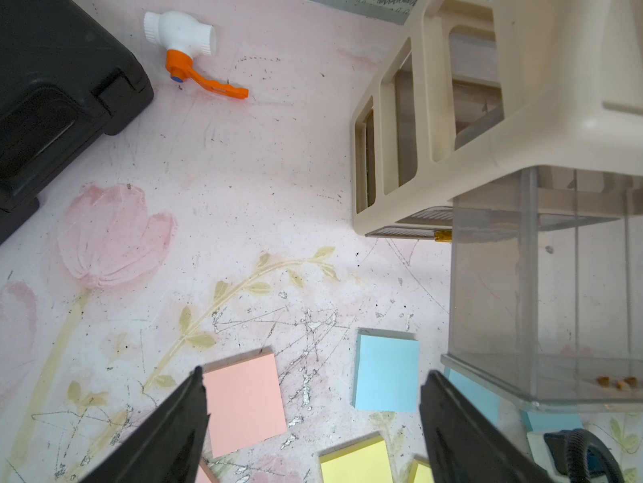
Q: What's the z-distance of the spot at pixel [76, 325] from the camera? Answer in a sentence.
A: The camera is separated from the spot at pixel [76, 325] by 26.6cm.
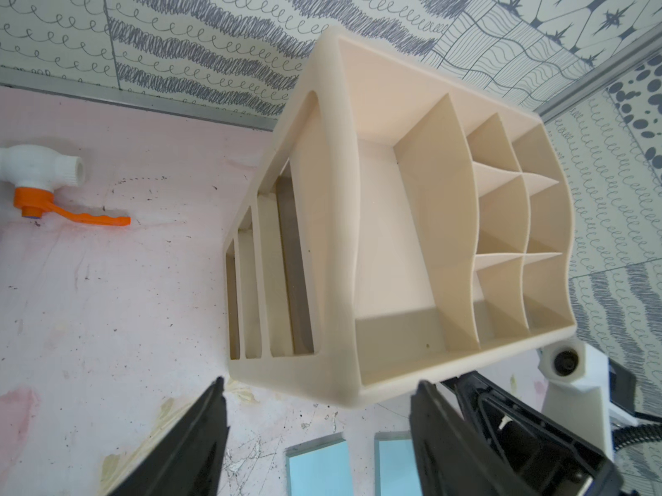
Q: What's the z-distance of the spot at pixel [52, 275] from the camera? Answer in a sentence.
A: The camera is separated from the spot at pixel [52, 275] by 26.5cm.
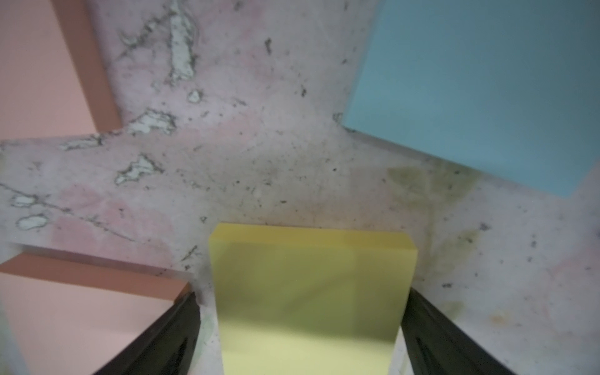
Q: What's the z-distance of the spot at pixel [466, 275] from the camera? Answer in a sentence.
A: The camera is separated from the spot at pixel [466, 275] by 9.1cm.
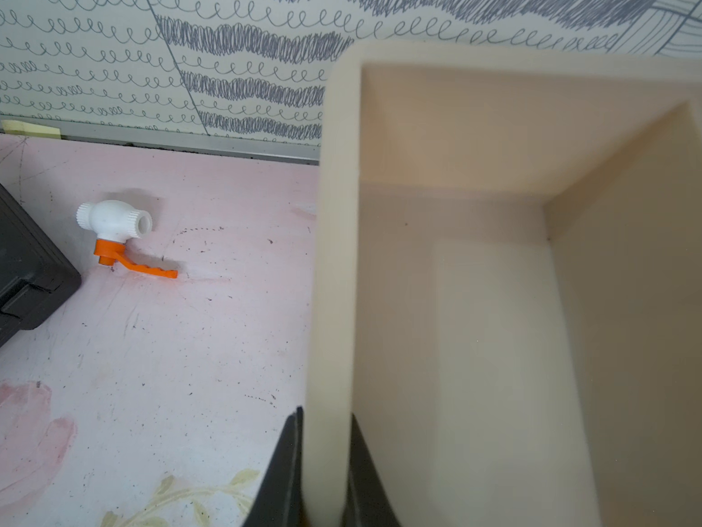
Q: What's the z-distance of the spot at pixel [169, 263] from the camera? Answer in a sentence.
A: The camera is separated from the spot at pixel [169, 263] by 33.2cm.
